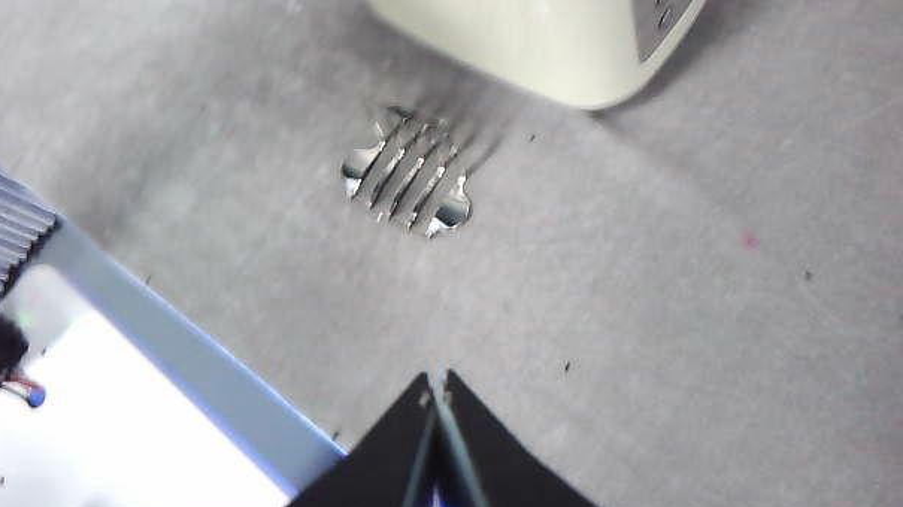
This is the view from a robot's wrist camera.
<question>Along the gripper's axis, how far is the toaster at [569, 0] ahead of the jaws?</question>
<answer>26.7 centimetres</answer>
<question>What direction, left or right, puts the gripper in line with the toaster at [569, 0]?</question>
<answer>right</answer>
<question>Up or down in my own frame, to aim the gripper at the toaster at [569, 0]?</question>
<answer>up</answer>
